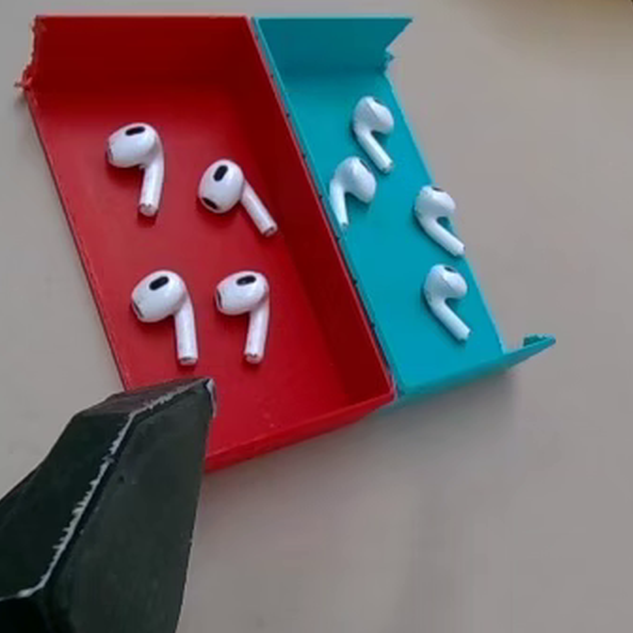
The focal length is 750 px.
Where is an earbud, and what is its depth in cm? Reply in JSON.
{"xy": [161, 296], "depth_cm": 23.3}
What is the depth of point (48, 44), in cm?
23.3
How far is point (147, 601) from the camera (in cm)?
7.4
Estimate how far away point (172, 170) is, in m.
0.26
